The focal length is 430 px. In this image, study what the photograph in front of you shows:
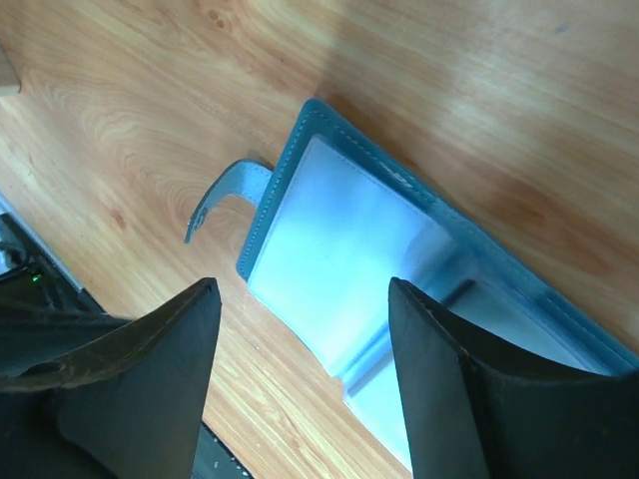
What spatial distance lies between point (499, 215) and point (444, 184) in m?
0.020

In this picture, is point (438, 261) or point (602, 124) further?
point (438, 261)

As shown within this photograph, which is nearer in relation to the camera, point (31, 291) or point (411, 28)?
point (411, 28)

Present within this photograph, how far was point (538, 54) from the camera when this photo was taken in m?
0.114

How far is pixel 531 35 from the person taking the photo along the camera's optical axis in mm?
113

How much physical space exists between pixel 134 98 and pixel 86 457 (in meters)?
0.212

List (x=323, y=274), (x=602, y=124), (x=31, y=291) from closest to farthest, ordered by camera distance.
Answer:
(x=602, y=124) < (x=323, y=274) < (x=31, y=291)

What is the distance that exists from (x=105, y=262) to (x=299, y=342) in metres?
0.194

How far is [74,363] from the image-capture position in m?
0.076

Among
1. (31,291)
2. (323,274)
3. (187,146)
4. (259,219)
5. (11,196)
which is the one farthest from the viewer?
(11,196)

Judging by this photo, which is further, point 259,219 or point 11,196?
point 11,196

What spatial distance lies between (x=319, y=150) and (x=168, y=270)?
0.166 meters

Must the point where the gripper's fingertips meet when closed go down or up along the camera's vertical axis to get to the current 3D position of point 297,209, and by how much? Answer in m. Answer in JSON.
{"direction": "up", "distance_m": 0.029}

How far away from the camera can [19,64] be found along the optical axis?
0.299m

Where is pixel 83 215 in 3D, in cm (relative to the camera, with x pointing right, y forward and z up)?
(-18.2, 32.2, 1.9)

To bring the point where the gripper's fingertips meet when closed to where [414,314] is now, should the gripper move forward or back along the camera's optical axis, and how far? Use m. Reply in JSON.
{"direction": "back", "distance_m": 0.041}

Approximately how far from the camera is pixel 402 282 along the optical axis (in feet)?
0.442

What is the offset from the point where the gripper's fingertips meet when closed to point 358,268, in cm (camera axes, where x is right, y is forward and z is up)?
(2.6, 0.8, 0.6)

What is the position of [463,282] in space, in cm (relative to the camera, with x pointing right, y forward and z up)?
(4.5, 13.6, -1.4)

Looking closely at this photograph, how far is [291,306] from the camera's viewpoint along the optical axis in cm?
19.0

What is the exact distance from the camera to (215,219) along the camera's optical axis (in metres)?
0.223

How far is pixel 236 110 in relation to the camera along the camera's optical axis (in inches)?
7.33

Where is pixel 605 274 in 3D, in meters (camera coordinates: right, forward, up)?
(0.080, 0.123, -0.010)

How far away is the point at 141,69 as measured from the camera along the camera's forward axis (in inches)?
8.51

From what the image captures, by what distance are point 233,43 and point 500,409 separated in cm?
16.6

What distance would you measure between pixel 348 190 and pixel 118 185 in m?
0.191

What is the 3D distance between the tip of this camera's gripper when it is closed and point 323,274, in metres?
0.023
